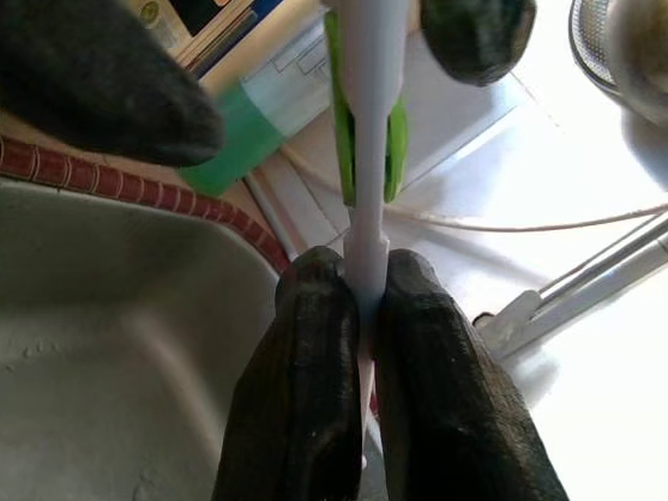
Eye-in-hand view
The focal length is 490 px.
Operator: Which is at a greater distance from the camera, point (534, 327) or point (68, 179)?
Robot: point (534, 327)
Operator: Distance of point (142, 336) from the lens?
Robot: 16.6 inches
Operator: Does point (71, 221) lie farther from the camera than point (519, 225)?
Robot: no
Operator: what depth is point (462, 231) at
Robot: 18.5 inches
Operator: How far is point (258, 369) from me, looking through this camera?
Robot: 2.6 inches
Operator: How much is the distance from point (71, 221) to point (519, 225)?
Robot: 13.5 inches
